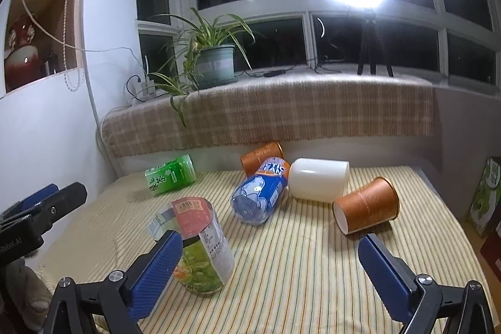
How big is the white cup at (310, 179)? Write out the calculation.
Physical size ≈ 9.9 cm
Endpoints: (288, 178), (348, 182)
Size in pixels = √((348 − 288)² + (182 − 178)²) = 60 px
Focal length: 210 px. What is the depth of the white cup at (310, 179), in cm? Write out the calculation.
Depth = focal length × physical size / size in pixels = 210 × 9.9 / 60 = 34.6 cm
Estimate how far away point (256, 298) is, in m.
0.219
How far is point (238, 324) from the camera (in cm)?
18.9
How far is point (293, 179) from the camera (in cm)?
35.6
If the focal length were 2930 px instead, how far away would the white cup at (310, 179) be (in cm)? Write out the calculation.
Depth = focal length × physical size / size in pixels = 2930 × 9.9 / 60 = 483.4 cm
